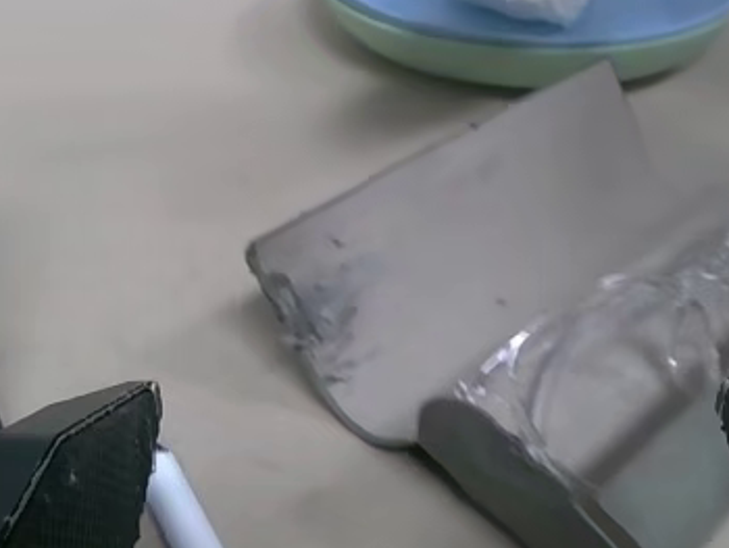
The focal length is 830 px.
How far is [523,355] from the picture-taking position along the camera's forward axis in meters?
0.183

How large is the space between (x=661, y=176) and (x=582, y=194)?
38mm

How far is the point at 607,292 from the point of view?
7.96 inches

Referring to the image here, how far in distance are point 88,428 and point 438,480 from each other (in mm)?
107

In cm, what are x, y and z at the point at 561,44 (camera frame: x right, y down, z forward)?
(7.1, -8.3, 30.2)

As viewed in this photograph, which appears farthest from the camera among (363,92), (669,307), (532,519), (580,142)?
(363,92)

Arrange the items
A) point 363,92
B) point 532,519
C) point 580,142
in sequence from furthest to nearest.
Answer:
1. point 363,92
2. point 580,142
3. point 532,519

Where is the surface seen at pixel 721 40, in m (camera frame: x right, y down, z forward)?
(0.147, -0.096, 0.340)

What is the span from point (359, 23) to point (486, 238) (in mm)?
144

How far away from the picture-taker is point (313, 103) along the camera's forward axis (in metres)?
0.315

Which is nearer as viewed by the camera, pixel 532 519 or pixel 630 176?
pixel 532 519

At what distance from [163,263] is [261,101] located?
0.103m

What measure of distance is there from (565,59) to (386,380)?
0.164 m

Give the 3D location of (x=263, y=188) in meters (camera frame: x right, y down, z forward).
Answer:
(-0.033, -0.027, 0.270)

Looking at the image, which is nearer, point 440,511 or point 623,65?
point 440,511

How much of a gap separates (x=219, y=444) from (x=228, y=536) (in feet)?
0.084

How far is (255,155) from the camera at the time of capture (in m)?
0.287

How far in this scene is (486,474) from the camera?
160mm

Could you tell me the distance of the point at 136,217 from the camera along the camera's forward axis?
0.258 metres

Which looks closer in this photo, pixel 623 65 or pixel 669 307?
pixel 669 307

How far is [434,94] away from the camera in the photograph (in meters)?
0.317

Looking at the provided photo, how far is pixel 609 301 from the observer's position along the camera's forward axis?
0.198 m

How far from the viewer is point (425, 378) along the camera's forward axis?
7.69 inches
